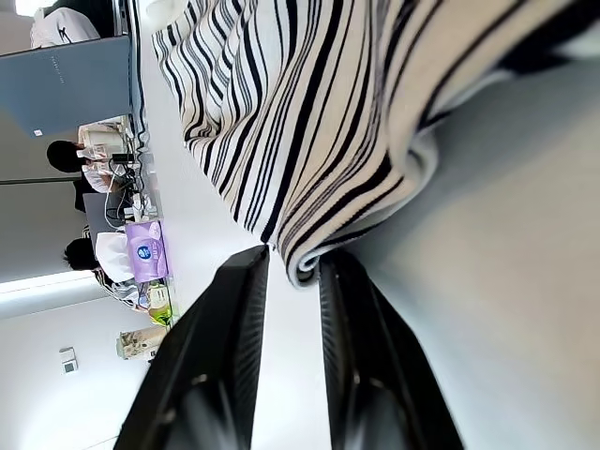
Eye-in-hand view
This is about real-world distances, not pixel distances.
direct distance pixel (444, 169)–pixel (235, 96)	0.12 m
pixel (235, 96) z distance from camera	0.15 m
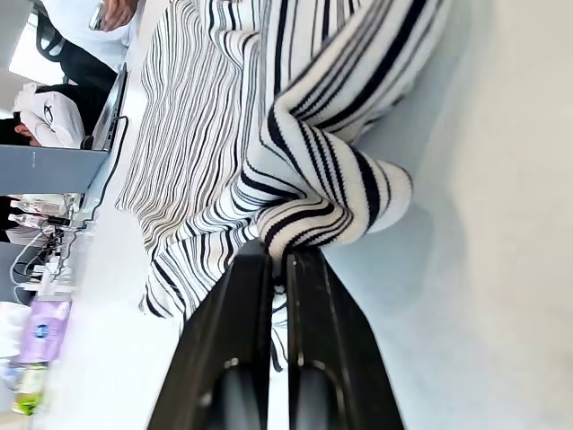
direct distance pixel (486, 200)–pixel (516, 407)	0.05 m
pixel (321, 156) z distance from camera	0.08 m
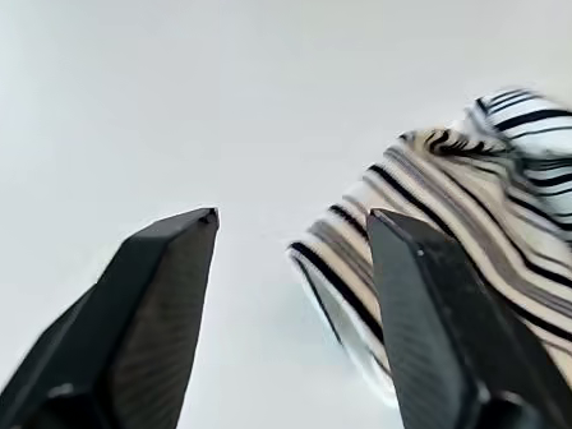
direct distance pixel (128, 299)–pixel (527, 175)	0.17 m
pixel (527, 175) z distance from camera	0.17 m
